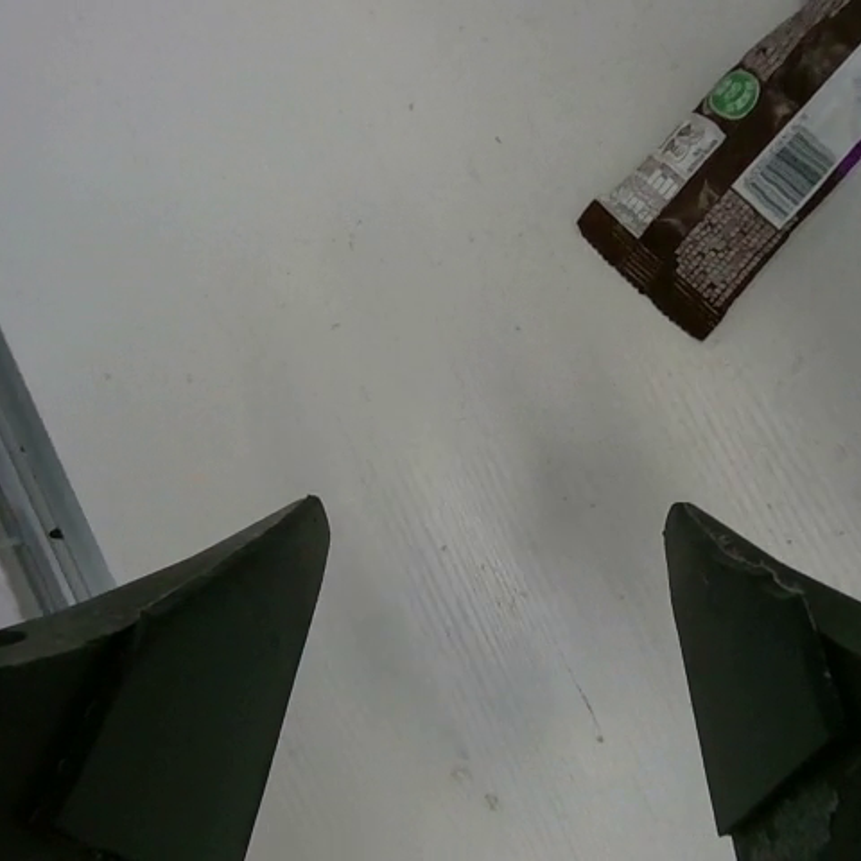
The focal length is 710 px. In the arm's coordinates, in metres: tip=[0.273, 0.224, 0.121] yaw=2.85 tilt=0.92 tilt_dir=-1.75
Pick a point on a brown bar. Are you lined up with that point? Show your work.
Brown bar: at (766, 158)
Where the gripper would land if it went straight down: (551, 494)
Error right in the picture ≈ 0.073 m
Error up in the picture ≈ 0.114 m
Picture right, in the arm's axes = (cos(yaw), sin(yaw)) = (cos(2.85), sin(2.85)) = (-0.958, 0.287)
Picture up, in the arm's axes = (-sin(yaw), cos(yaw)) = (-0.287, -0.958)
Move = error right · picture right + error up · picture up = 0.073 · (-0.958, 0.287) + 0.114 · (-0.287, -0.958) = (-0.103, -0.088) m
Target = tip + move = (0.273, 0.224) + (-0.103, -0.088) = (0.170, 0.136) m
Distance to move = √((-0.103)² + (-0.088)²) = 0.135 m
Lined up (within 0.02 m)? 0.135 ≥ 0.02, so no
